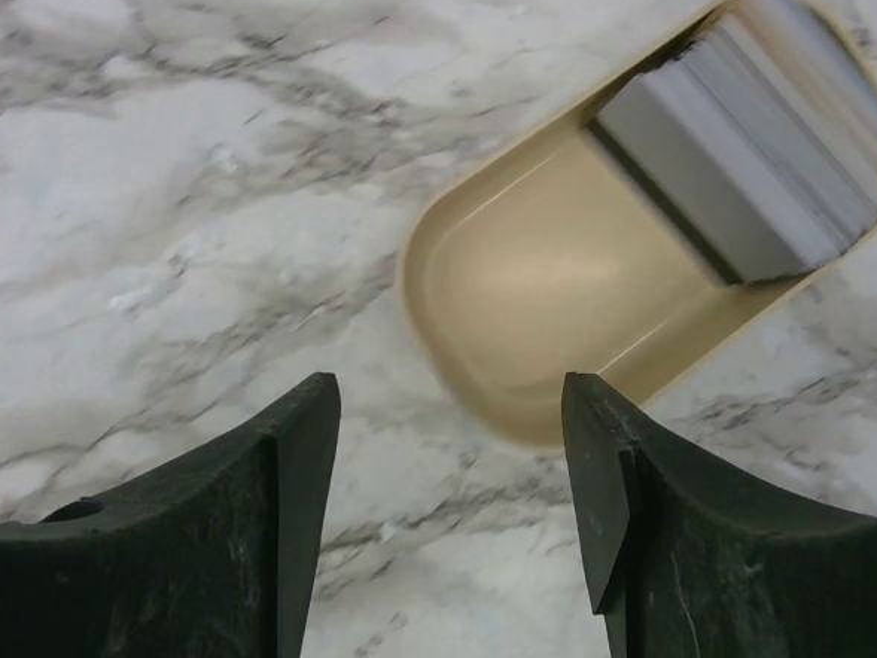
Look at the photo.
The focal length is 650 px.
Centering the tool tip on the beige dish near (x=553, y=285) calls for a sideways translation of 37 millimeters right.
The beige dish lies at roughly 261 millimeters from the camera.
